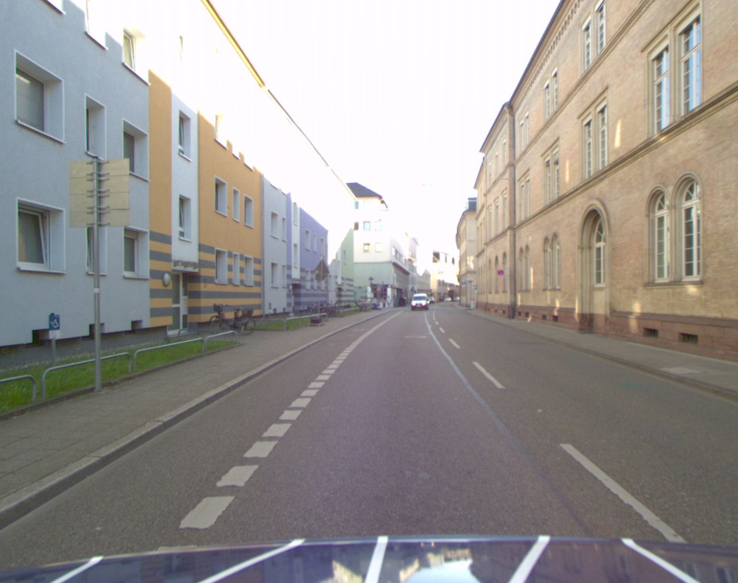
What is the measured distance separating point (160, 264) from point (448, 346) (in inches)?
355

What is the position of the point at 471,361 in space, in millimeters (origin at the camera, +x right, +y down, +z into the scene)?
(2522, 1708, 11460)

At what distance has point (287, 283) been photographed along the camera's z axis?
2843 cm

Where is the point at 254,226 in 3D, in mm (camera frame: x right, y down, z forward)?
(-5442, -3089, 23096)

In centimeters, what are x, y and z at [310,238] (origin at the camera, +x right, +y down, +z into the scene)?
(-408, -371, 3398)

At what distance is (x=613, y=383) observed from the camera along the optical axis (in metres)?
9.17

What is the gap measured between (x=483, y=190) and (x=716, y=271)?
37.7 metres

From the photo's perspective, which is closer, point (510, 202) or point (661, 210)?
point (661, 210)

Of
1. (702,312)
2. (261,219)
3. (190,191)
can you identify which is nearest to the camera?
(702,312)

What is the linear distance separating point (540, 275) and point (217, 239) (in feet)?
53.6

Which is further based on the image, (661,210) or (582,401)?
(661,210)

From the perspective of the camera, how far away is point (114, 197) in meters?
7.18

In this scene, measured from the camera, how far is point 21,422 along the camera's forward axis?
595cm

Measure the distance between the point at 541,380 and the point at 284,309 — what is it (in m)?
20.6

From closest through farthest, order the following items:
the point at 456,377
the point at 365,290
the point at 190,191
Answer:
the point at 456,377 → the point at 190,191 → the point at 365,290

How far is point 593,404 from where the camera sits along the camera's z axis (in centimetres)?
715

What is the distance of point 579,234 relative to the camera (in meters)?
19.1

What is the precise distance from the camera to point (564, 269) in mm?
21261

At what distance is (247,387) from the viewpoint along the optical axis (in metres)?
8.89

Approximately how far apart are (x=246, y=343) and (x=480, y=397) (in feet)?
32.0

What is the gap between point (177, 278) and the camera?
16.5 m

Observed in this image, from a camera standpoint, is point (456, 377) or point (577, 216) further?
point (577, 216)

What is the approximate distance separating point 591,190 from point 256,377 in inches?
584
